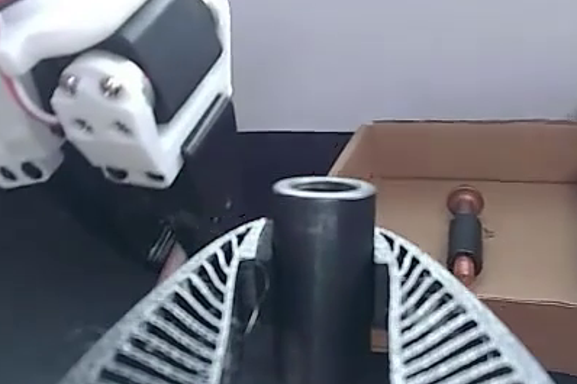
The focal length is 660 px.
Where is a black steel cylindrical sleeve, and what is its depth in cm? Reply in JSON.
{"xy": [325, 291], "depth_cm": 11.9}
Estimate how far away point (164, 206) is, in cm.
19.1
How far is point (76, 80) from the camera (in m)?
0.152
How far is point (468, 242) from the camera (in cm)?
34.9
